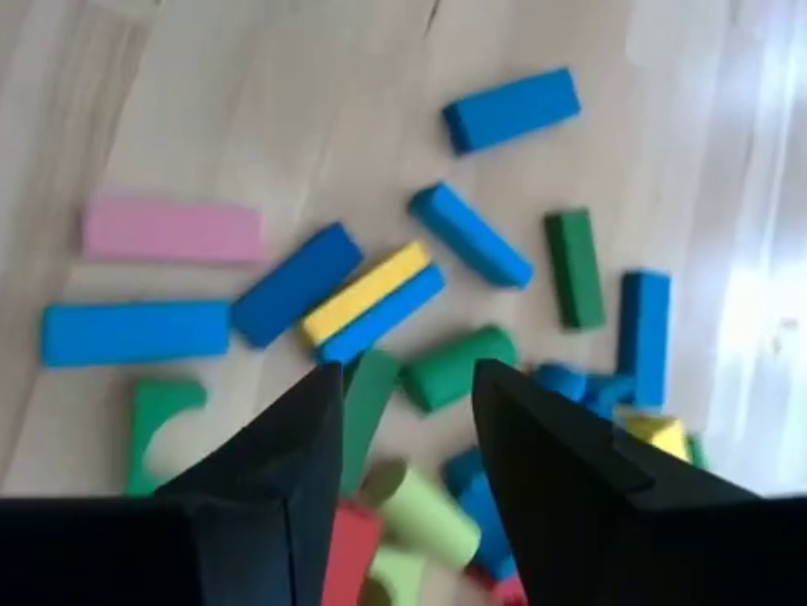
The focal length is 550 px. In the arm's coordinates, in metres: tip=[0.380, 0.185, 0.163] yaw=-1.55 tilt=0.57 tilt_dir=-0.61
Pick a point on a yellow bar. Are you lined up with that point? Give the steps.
Yellow bar: pixel (347, 305)
Going straight down, the gripper lands at: (255, 370)
Offset right in the picture ~ 0.040 m
Offset up in the picture ~ 0.031 m
Picture right, in the arm's axes = (cos(yaw), sin(yaw)) = (cos(-1.55), sin(-1.55)) = (0.021, -1.000)
Picture up, in the arm's axes = (-sin(yaw), cos(yaw)) = (1.000, 0.021)
Move = offset right * picture right + offset up * picture up = 0.040 * (0.021, -1.000) + 0.031 * (1.000, 0.021) = (0.032, -0.039) m
Target = tip + move = (0.380, 0.185) + (0.032, -0.039) = (0.412, 0.146) m
Distance to move = sqrt(0.032**2 + (-0.039)**2) = 0.050 m
Lined up (within 0.02 m)? 0.050 >= 0.02, so no
